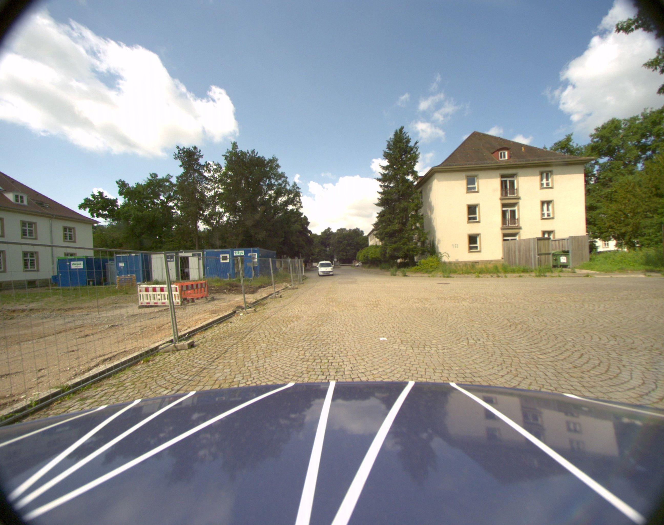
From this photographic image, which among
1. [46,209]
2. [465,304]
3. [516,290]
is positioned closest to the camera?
[465,304]

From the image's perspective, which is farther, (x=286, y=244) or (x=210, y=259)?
(x=286, y=244)

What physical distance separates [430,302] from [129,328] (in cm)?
1089

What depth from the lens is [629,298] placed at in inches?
311

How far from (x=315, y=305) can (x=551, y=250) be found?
64.3 feet

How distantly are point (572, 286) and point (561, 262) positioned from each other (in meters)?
10.9

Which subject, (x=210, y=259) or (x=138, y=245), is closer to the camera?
(x=210, y=259)

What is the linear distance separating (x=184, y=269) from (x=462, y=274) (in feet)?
91.6

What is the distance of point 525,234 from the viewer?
27203 mm

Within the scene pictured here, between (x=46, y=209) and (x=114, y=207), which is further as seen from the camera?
(x=114, y=207)

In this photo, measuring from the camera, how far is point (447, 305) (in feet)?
26.3

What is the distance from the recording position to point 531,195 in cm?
2707

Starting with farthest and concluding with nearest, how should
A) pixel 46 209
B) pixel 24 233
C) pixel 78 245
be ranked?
pixel 78 245, pixel 46 209, pixel 24 233

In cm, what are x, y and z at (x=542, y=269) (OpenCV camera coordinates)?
(1425, 28, 1588)

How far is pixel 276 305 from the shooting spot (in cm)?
1035

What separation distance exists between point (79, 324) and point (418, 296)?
13.9 m

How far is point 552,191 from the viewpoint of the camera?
27.0 meters

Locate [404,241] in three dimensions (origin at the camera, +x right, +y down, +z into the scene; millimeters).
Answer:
(8184, -2736, 27001)

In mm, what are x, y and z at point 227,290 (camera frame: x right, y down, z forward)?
(-7134, 1663, 15649)

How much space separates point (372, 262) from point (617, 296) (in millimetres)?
49631

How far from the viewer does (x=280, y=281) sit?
21.2 meters

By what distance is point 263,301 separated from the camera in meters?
11.1

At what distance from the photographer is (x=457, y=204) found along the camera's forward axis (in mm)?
27422
